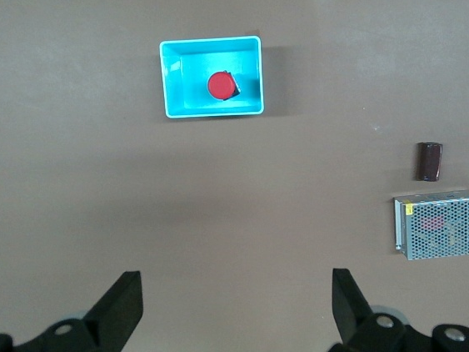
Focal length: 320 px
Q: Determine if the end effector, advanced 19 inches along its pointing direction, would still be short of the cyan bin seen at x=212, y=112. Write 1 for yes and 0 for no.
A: 0
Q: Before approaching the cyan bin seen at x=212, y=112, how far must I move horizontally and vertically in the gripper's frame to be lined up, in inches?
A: left 2.4 / up 3.9
